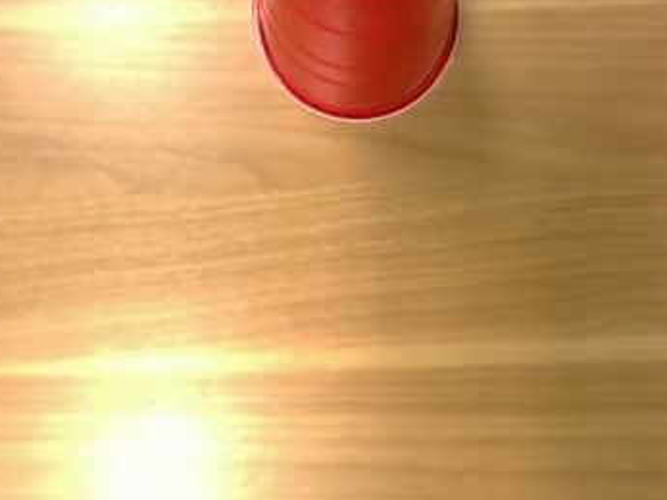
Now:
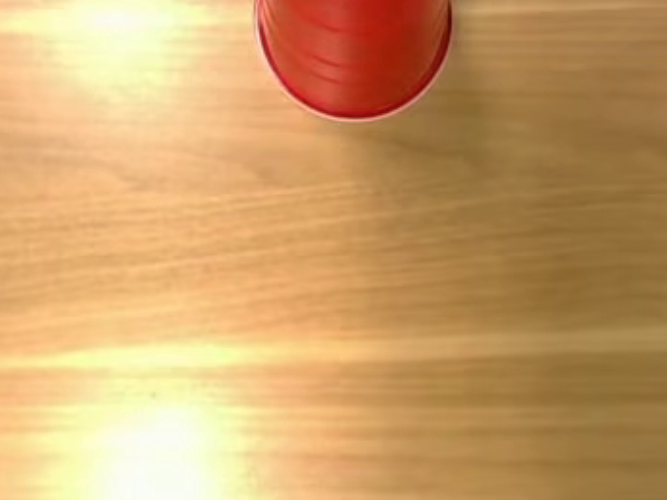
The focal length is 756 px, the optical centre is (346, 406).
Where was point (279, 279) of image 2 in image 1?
[280, 285]
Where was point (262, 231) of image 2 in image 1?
[262, 235]
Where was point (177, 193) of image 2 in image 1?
[175, 196]
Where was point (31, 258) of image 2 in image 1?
[26, 262]
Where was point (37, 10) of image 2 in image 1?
[30, 5]
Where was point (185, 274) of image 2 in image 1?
[183, 279]
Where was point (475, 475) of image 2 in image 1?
[479, 485]
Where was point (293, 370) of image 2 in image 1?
[294, 377]
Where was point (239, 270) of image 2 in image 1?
[239, 275]
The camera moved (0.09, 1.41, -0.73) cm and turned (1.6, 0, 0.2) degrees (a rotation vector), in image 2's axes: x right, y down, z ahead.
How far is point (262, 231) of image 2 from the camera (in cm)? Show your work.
In image 1: (262, 235)
Lens distortion: small
Corrected for the turn = (262, 235) rotated by (-1.6, 0, -0.2) degrees = (262, 257)
Disparity in y = 257 - 231 = 26 px
Pixels from centre = 257 - 406 = -149 px
Depth = (focal length * move down - pixels from centre * move ahead) / disparity = (756 * 1.41 - (-149) * (-0.73)) / 26 = (1065.96 - 108.77) / 26 = 957.19 / 26 = 36.8 cm
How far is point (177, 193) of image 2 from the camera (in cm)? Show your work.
In image 1: (175, 196)
Lens distortion: small
Corrected for the turn = (175, 196) rotated by (-1.6, 0, -0.2) degrees = (176, 219)
Disparity in y = 219 - 193 = 26 px
Pixels from centre = 219 - 406 = -187 px
Depth = (focal length * move down - pixels from centre * move ahead) / disparity = (756 * 1.41 - (-187) * (-0.73)) / 26 = (1065.96 - 136.51) / 26 = 929.45 / 26 = 35.7 cm
